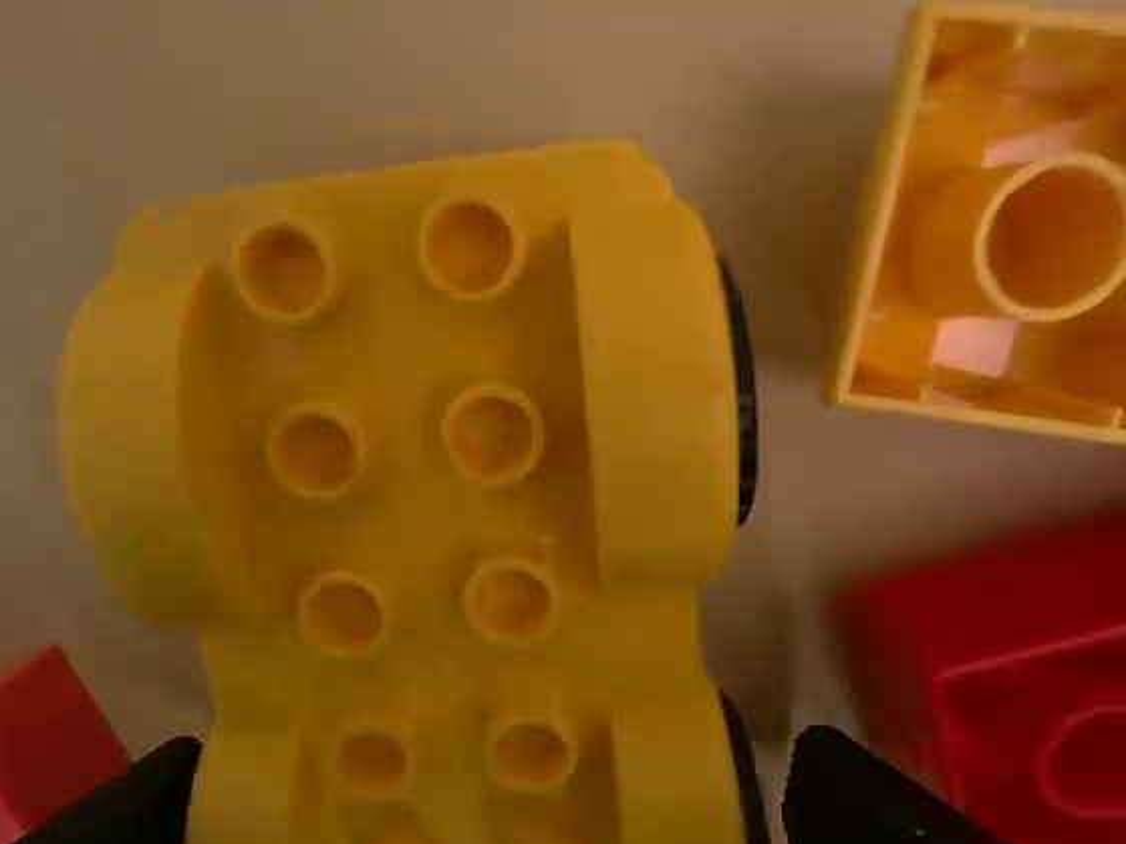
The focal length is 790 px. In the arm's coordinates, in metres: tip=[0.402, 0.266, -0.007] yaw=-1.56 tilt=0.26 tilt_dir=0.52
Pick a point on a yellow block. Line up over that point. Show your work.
Yellow block: pixel (1044, 232)
Going straight down, the gripper lands at: (502, 776)
Error right in the image ≈ 0.049 m
Error up in the image ≈ 0.060 m
Image right, in the arm's axes = (cos(yaw), sin(yaw)) = (cos(-1.56), sin(-1.56)) = (0.011, -1.000)
Image up, in the arm's axes = (-sin(yaw), cos(yaw)) = (1.000, 0.011)
Move = error right × image right + error up × image up = 0.049 × (0.011, -1.000) + 0.060 × (1.000, 0.011) = (0.061, -0.048) m
New position = tip + move = (0.402, 0.266) + (0.061, -0.048) = (0.463, 0.218) m
Distance to move = √(0.061² + (-0.048)²) = 0.078 m
Lined up already (within 0.02 m)? 0.078 ≥ 0.02, so no
